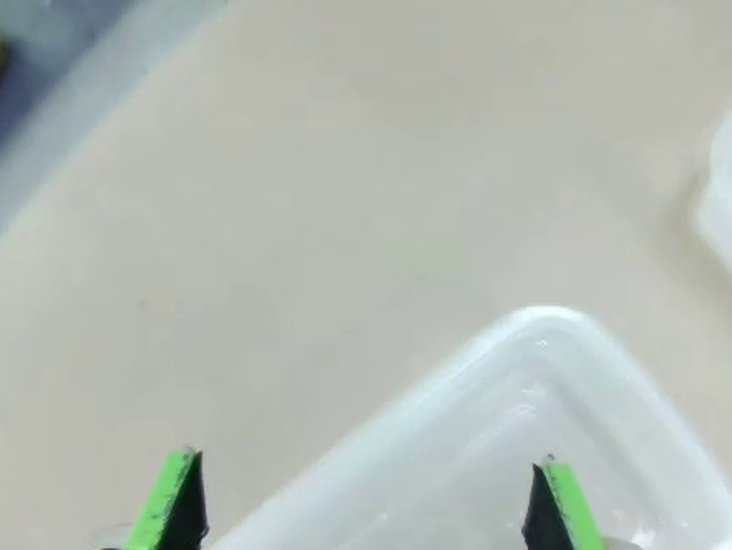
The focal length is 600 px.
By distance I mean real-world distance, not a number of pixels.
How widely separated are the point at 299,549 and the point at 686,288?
0.325 meters

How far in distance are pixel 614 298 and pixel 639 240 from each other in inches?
1.77

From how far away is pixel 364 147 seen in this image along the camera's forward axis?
441mm

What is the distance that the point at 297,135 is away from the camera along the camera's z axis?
45.5cm

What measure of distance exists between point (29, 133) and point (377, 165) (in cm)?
164.5

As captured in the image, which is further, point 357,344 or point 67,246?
point 67,246

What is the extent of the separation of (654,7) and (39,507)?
667 mm

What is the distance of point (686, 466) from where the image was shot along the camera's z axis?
1.147 ft

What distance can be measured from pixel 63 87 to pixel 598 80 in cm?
171.4

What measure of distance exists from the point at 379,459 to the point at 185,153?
28.6 centimetres

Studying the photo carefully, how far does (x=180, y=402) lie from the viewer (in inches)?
17.08

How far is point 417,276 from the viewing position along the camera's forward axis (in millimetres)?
414

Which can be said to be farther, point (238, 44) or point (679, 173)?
point (238, 44)

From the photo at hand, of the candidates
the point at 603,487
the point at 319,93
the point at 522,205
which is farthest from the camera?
the point at 319,93

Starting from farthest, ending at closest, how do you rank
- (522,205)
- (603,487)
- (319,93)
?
(319,93)
(522,205)
(603,487)

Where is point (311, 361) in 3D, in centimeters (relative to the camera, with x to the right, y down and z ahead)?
(-3.8, 6.0, 41.8)

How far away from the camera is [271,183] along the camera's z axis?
1.482ft

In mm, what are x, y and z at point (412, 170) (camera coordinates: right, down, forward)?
(34, -76, 430)

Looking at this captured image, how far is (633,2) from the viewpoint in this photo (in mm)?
419

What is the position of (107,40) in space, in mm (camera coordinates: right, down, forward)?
(-786, -739, 1651)

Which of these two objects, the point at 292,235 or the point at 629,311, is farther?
the point at 292,235

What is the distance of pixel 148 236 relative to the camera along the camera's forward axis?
18.38 inches

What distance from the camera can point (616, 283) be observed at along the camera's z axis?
384 millimetres
